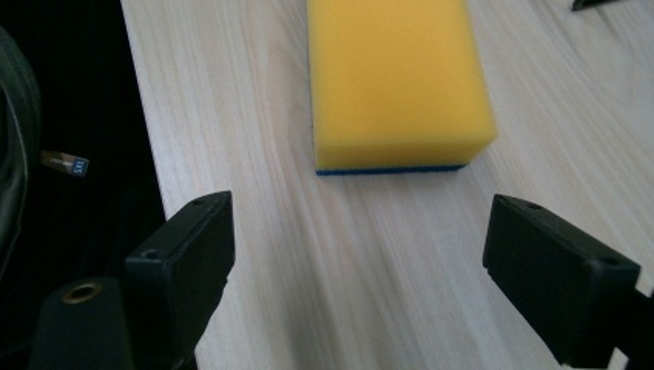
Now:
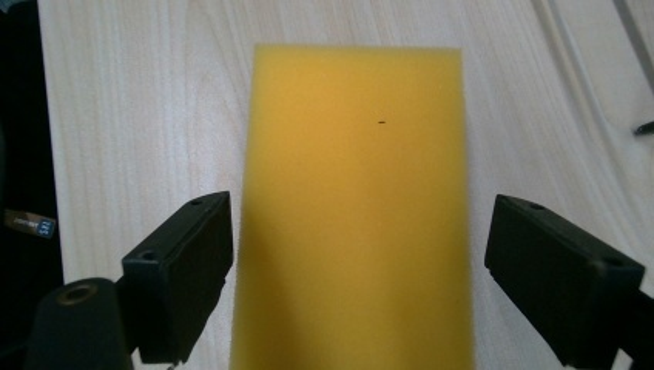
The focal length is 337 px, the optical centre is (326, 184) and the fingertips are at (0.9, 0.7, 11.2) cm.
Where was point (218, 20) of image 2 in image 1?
out of view
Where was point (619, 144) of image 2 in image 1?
[562, 16]
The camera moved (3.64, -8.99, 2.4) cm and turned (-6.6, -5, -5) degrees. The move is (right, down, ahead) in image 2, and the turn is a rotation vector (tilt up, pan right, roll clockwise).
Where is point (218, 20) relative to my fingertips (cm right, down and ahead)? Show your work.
Match in image 1: out of view, so can't triangulate
Estimated depth ≈ 15.2 cm
Right of the camera = (x - centre x) * depth / focal length = (218 - 326) * 15.2 / 337 = -4.9 cm
Down from the camera = (y - centre y) * depth / focal length = (20 - 184) * 15.2 / 337 = -7.4 cm
Offset = (right, down, depth) - fingertips = (-4.9, -7.4, 15.2) - (0.9, 0.7, 11.2) = (-5.8, -8.1, 4.0) cm
Would the fingertips close on that exact spot? no
